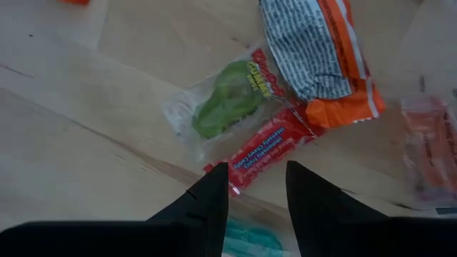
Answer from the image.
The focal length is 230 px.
If the image were rotated 180 degrees, which side would the orange-and-white wrapper located at (x=321, y=57) be on, left or right? left
Reading the image from its top edge downward, does the teal candy located at (x=246, y=239) come after the green candy located at (x=228, y=101)? yes
If a divider is placed between the orange-and-white wrapper located at (x=321, y=57) and the teal candy located at (x=246, y=239), on which side of it in the image does the teal candy located at (x=246, y=239) end up, right or left? left
Cropping slivers off the image's lower edge, which object is lost sooner, the teal candy located at (x=246, y=239) or the green candy located at (x=228, y=101)? the teal candy
